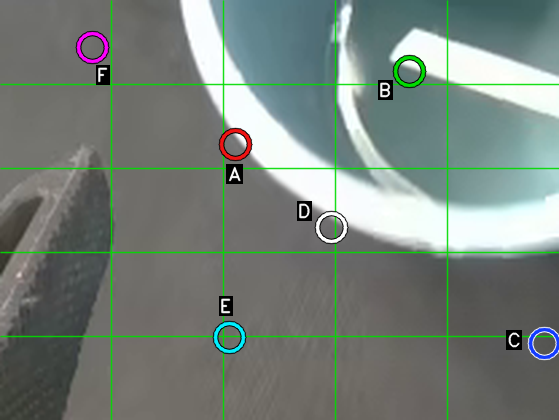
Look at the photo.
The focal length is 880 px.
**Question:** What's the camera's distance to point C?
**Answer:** 18.4 cm.

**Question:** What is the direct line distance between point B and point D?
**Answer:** 4.0 cm.

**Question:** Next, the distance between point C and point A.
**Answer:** 8.3 cm.

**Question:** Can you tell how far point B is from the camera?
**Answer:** 18.0 cm.

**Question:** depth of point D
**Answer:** 19.8 cm.

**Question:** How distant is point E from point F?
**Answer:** 7.7 cm.

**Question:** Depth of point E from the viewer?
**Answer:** 20.2 cm.

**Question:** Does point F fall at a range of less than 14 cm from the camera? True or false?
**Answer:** False.

